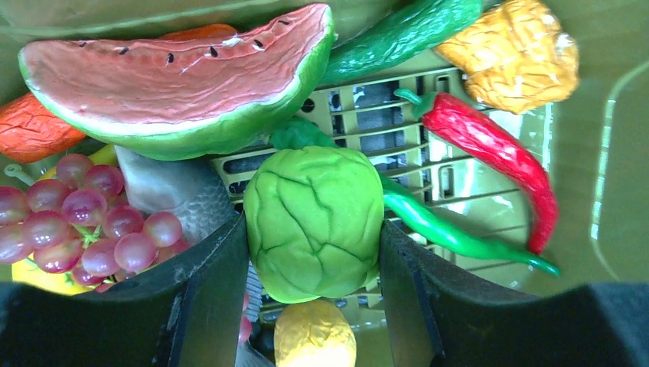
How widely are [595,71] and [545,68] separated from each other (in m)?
0.027

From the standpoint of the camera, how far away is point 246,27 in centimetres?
17.9

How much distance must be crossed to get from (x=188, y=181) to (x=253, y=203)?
0.077m

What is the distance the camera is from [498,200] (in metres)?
0.250

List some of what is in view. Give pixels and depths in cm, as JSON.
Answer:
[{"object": "pale green cabbage", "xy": [314, 222], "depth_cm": 11.9}, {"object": "red chili", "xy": [497, 153], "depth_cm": 20.4}, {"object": "green chili", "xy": [444, 229], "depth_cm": 22.4}, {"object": "watermelon slice", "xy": [176, 76], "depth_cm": 14.6}]

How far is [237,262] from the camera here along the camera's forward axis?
0.094m

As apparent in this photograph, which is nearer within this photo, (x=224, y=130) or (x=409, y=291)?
(x=409, y=291)

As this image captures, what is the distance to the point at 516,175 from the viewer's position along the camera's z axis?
21.4cm

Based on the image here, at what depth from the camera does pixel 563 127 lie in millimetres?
224

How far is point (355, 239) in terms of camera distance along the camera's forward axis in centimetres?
12.2

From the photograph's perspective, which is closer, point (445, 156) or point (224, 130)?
point (224, 130)

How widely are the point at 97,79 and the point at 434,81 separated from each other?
19.1 cm

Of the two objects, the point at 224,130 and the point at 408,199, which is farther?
the point at 408,199

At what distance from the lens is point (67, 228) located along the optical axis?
155 millimetres

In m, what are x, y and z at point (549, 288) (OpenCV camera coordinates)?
(0.178, 0.079, 0.251)

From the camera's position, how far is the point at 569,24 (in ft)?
0.632

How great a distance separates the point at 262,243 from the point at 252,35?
0.347ft

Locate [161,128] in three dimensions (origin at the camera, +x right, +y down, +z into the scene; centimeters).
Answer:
(-6.4, -2.4, 13.4)
